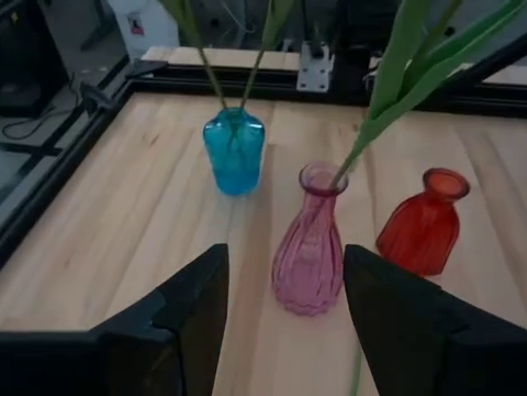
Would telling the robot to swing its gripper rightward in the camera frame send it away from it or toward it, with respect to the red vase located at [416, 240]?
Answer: Toward it.
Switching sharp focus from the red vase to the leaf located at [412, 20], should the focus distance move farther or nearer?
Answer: Nearer.
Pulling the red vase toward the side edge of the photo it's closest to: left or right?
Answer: Right.
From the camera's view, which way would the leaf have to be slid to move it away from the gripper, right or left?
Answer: Right.
